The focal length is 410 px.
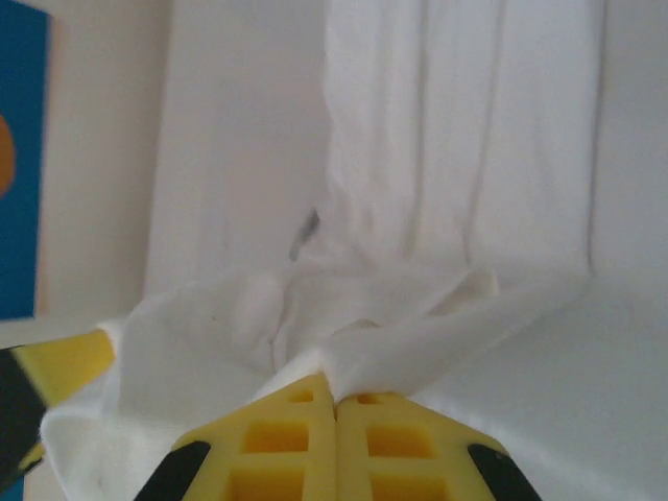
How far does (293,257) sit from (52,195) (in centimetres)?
39.1

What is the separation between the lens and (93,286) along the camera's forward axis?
618mm

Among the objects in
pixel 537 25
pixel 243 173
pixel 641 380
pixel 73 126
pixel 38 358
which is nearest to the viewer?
pixel 38 358

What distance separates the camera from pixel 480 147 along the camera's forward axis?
0.278m

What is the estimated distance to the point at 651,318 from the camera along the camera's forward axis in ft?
0.707

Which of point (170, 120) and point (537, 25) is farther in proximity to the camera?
point (170, 120)

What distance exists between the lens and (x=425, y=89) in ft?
1.006

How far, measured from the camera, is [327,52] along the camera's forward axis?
0.374m

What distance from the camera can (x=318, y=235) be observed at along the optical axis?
377 mm

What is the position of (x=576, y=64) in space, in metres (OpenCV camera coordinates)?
(0.145, -0.110, 0.240)

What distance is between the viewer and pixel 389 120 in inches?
12.90

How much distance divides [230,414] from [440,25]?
0.314m

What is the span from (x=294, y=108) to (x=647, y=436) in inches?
14.37

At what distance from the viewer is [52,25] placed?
529 mm

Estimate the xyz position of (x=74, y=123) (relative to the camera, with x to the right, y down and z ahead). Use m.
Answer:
(-0.357, -0.176, 0.563)

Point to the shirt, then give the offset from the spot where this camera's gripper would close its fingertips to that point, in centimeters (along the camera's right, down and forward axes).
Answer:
[470, 125], offset (9.4, -12.0, 18.9)

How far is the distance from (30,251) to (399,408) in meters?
0.636

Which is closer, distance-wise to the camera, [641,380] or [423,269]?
[641,380]
